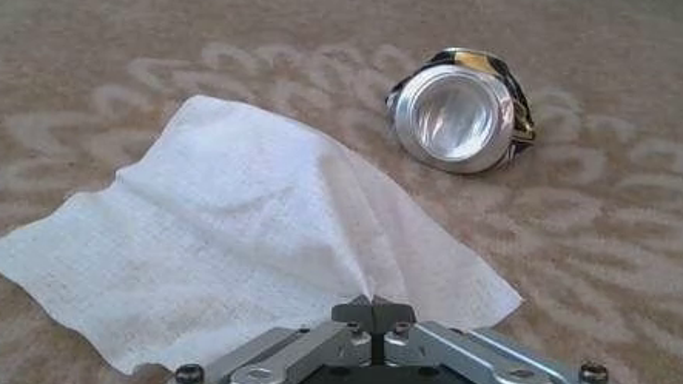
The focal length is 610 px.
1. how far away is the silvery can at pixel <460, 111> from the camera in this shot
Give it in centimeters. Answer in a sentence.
The estimated depth of the silvery can at pixel <460, 111> from the camera is 33.9 cm.
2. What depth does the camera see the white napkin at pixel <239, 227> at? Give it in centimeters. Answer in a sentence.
The white napkin at pixel <239, 227> sits 25.9 cm from the camera.
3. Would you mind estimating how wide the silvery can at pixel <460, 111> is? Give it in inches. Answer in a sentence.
To grasp the silvery can at pixel <460, 111>, the gripper must open about 3.1 in.
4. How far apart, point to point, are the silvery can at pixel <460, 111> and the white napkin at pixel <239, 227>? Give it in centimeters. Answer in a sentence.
Taking depth into account, the silvery can at pixel <460, 111> and the white napkin at pixel <239, 227> are 14.8 cm apart.
